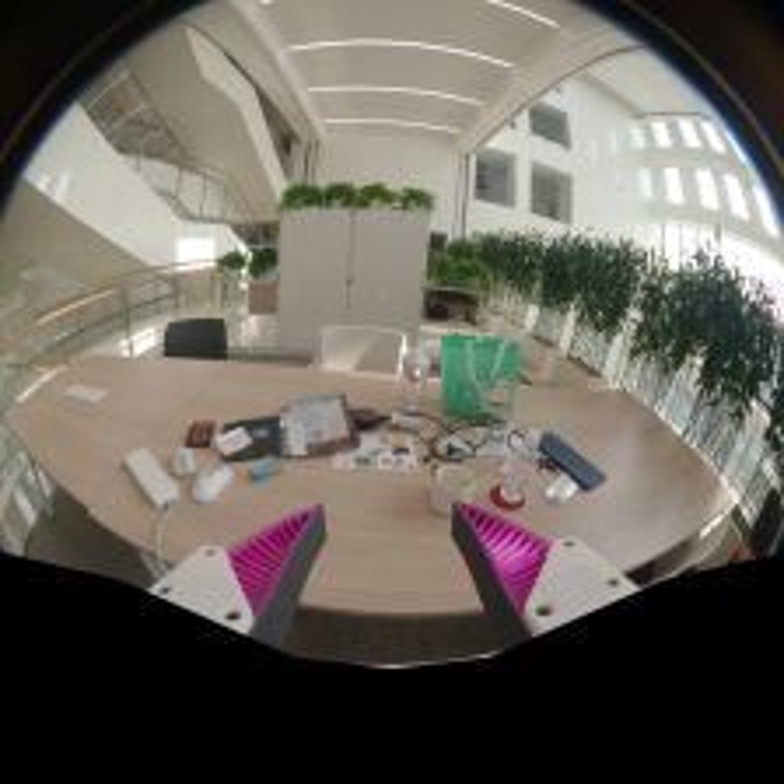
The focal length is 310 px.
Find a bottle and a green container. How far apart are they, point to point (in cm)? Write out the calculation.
Bottle: pixel (414, 365), depth ≈ 90.0 cm
Green container: pixel (477, 372), depth ≈ 92.3 cm
Gap across the image ≈ 19.9 cm
Depth gap = 92.3 − 90.0 = 2.3 cm
Straight-line distance = √(gap across the image² + depth gap²) = √(19.9² + 2.3²) = 20.0 cm
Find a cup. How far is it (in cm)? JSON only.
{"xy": [446, 491], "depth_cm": 56.9}
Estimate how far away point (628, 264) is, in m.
2.119
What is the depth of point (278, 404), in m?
0.956
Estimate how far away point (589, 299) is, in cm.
272.0
